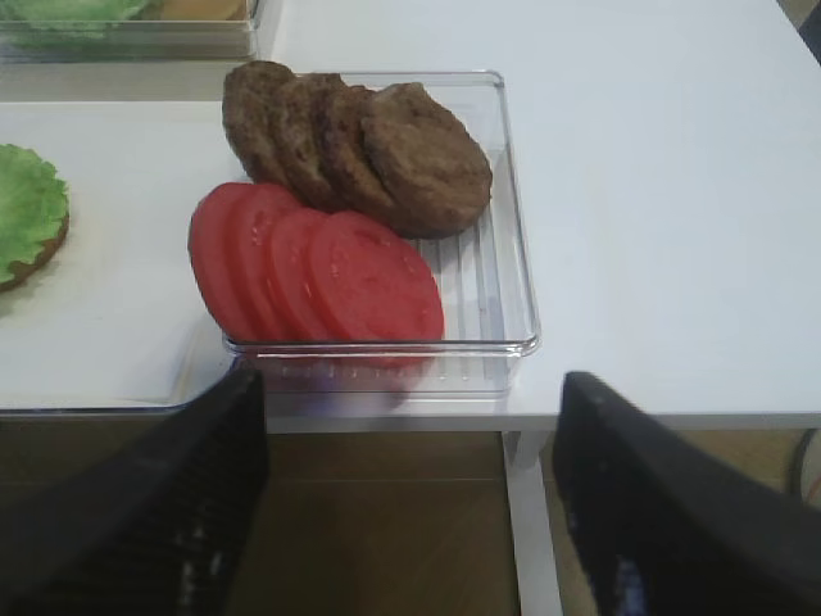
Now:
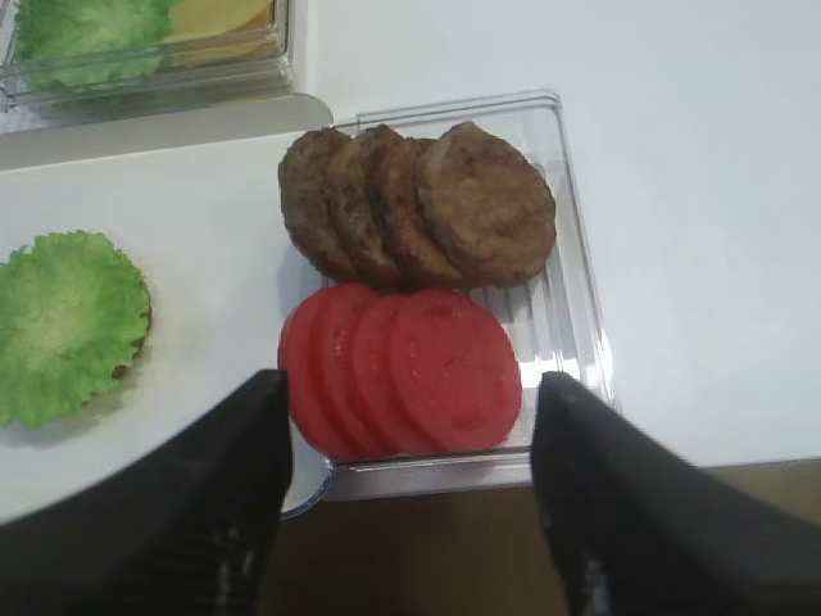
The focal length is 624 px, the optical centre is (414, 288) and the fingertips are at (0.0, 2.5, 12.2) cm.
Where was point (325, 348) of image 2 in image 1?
[243, 227]
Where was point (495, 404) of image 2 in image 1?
[415, 329]
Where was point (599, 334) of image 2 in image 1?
[529, 295]
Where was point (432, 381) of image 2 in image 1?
[352, 286]
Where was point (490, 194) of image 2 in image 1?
[431, 144]
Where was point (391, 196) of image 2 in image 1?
[334, 119]
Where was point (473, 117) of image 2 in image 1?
[422, 83]
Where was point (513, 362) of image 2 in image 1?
[438, 303]
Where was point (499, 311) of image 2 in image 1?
[428, 261]
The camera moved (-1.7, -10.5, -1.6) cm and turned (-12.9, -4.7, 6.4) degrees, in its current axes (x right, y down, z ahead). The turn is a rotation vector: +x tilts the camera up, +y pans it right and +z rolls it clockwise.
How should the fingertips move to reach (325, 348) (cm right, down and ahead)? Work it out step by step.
In image 1: (243, 227)
Lens distortion: small
Corrected for the turn = (243, 227) rotated by (12.9, 4.7, -6.4) degrees = (277, 100)
Shift in y = 100 − 348 = -248 px
Pixels from centre = 100 − 288 = -188 px
Depth = (focal length × move down − pixels from centre × move ahead) ÷ shift = (624 × (-10.5) − (-188) × (-1.6)) ÷ (-248) = (-6552 − 300.8) ÷ (-248) = -6852.8 ÷ (-248) = 27.6 cm
Right of the camera = (x − centre x) × depth ÷ focal length = (325 − 414) × 27.6 ÷ 624 = -3.9 cm
Down from the camera = (y − centre y) × depth ÷ focal length = (348 − 288) × 27.6 ÷ 624 = 2.7 cm
From the fingertips = (right, down, depth) − fingertips = (-3.9, 2.7, 27.6) − (0.0, 2.5, 12.2) = (-3.9, 0.2, 15.4) cm
If I closed now, would that point be between the fingertips? no
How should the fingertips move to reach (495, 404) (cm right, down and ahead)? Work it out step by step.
In image 1: (415, 329)
Lens distortion: small
Corrected for the turn = (415, 329) rotated by (12.9, 4.7, -6.4) degrees = (463, 184)
Shift in y = 184 − 404 = -220 px
Pixels from centre = 184 − 288 = -104 px
Depth = (focal length × move down − pixels from centre × move ahead) ÷ shift = (624 × (-10.5) − (-104) × (-1.6)) ÷ (-220) = (-6552 − 166.4) ÷ (-220) = -6718.4 ÷ (-220) = 30.5 cm
Right of the camera = (x − centre x) × depth ÷ focal length = (495 − 414) × 30.5 ÷ 624 = 4.0 cm
Down from the camera = (y − centre y) × depth ÷ focal length = (404 − 288) × 30.5 ÷ 624 = 5.7 cm
From the fingertips = (right, down, depth) − fingertips = (4.0, 5.7, 30.5) − (0.0, 2.5, 12.2) = (4.0, 3.2, 18.3) cm
If I closed now, would that point be between the fingertips? no
